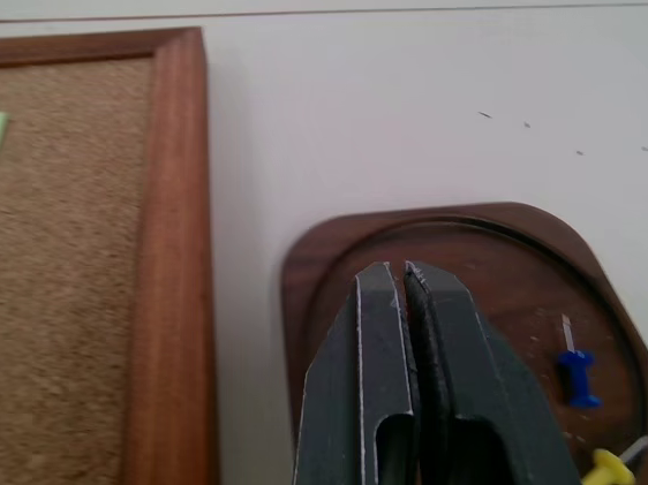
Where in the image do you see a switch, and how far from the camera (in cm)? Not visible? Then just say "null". null
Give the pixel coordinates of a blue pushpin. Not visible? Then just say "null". [580, 376]
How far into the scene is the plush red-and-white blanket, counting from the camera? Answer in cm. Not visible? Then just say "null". null
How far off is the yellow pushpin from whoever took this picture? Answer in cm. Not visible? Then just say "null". 10.4 centimetres
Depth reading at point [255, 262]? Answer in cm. 13.5 centimetres
